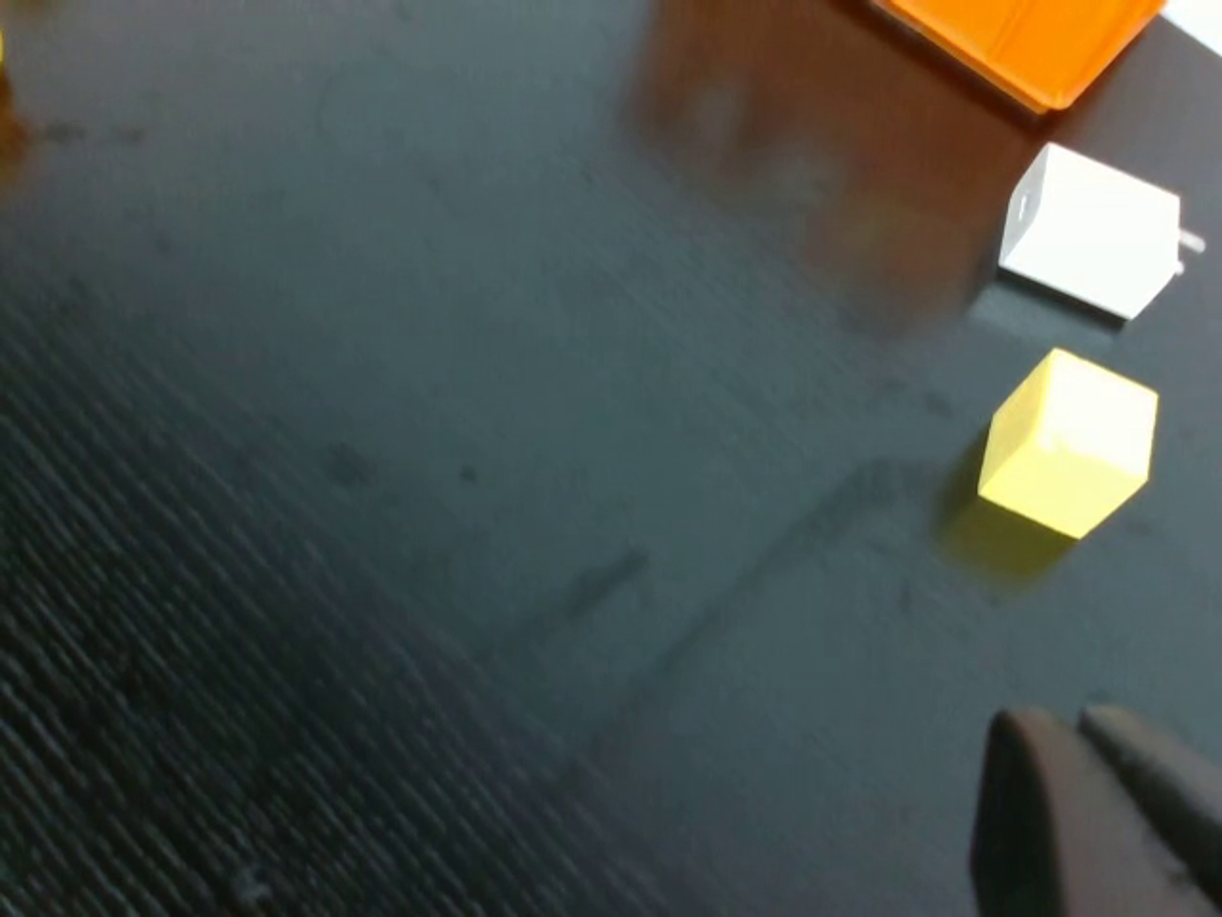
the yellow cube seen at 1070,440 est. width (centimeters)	5.5
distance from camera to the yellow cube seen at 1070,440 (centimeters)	34.1
